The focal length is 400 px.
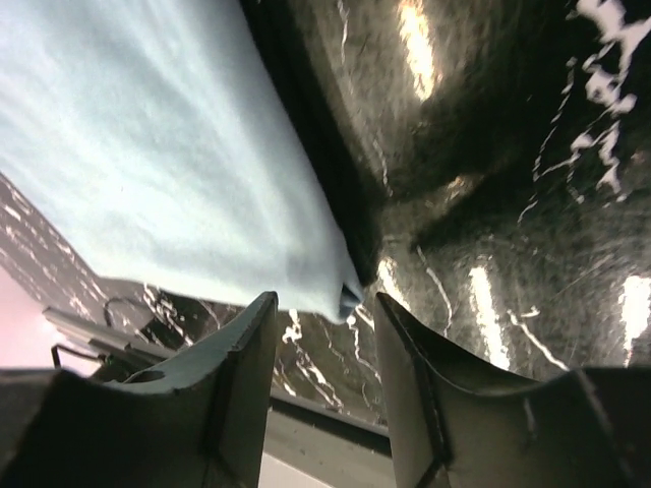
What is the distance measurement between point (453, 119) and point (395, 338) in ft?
0.201

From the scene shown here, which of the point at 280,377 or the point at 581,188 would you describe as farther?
the point at 280,377

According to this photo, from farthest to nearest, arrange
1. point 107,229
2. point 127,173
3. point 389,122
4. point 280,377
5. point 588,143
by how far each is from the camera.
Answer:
point 280,377, point 107,229, point 127,173, point 389,122, point 588,143

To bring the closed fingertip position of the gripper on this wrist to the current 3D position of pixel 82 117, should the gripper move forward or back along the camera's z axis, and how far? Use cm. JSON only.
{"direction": "forward", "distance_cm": 1.9}

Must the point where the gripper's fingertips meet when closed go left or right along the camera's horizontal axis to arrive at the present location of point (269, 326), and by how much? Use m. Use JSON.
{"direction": "left", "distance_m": 0.018}

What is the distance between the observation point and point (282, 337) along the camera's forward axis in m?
0.252

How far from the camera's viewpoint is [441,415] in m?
0.064

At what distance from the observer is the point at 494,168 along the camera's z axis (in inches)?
4.36

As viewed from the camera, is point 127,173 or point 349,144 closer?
point 349,144

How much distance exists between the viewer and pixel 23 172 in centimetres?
25.0

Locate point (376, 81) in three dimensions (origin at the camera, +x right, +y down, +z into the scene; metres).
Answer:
(0.013, -0.047, 0.113)

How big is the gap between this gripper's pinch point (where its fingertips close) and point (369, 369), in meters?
0.088

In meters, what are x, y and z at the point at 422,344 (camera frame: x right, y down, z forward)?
(0.022, 0.023, 0.094)

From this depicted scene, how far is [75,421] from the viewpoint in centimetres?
3.8

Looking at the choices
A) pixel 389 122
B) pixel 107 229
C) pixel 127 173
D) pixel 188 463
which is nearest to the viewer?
pixel 188 463

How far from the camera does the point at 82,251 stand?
290mm

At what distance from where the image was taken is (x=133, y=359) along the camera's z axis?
0.522m

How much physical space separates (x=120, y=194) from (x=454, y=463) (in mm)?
192

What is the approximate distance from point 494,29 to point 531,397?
0.083 meters

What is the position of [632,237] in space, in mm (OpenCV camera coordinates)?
(79, -3, 103)

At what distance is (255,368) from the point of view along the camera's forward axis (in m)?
0.105

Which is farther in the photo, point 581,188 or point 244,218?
point 244,218

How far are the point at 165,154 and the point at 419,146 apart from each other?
0.319 ft

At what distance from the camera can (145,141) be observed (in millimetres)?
155

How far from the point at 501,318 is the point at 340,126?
9.0 cm

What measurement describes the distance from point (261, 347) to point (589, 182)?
0.098 meters

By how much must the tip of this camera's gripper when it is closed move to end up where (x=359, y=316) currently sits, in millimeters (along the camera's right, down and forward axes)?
(16, 14, 43)
